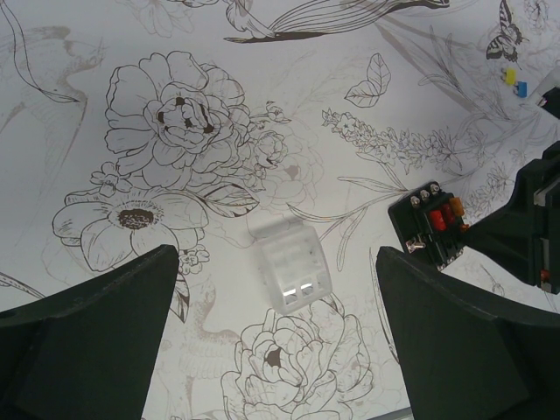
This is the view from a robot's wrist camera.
point (299, 119) distance from lens: 296mm.
point (522, 353) camera depth: 60mm.
depth of point (408, 112): 346mm.
more distant: point (403, 408) or point (276, 303): Point (403, 408).
distance point (522, 353) to point (408, 112): 324mm.
point (136, 45) range from camera: 245mm.
